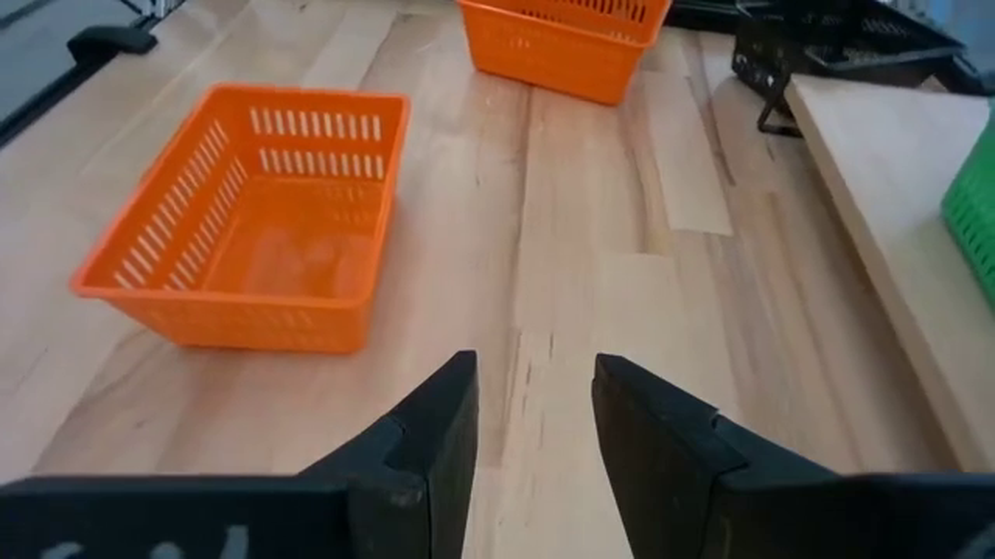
1. Suppose a toy car drives from the green basket at x=969, y=201 straight to the photo's left side. Does it have to cross the middle of the photo?
yes
2. For the part of the green basket at x=969, y=201 to be kept by the crop, which half of the frame should be trimmed off, right or left?
left
